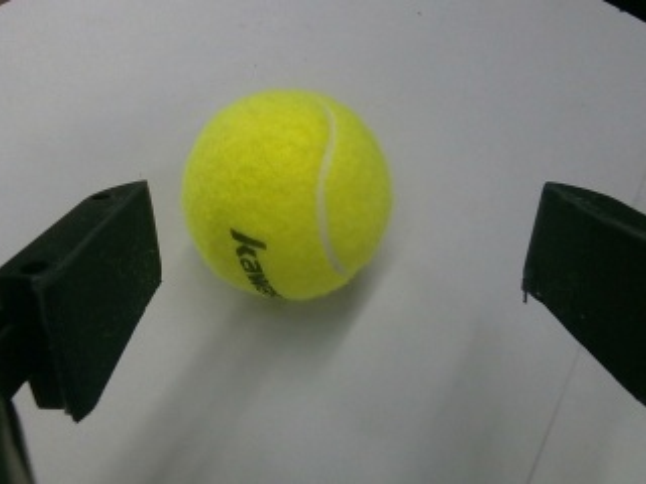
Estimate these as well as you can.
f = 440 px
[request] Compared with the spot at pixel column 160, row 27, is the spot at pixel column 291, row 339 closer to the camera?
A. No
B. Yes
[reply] B
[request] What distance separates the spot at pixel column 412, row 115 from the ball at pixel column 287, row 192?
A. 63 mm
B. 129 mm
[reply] B
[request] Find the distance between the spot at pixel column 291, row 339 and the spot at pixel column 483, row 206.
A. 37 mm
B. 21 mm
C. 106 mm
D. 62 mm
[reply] C
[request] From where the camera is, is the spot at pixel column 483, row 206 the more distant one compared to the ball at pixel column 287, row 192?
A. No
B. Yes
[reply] B
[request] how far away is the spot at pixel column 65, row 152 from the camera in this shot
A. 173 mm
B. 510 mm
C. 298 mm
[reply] A
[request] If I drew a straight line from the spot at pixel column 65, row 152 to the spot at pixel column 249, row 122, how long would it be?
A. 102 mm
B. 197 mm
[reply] A
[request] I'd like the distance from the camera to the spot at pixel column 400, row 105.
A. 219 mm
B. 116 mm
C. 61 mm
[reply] A
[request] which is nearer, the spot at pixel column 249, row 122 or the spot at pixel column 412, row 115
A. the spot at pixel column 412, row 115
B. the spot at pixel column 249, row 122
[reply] B
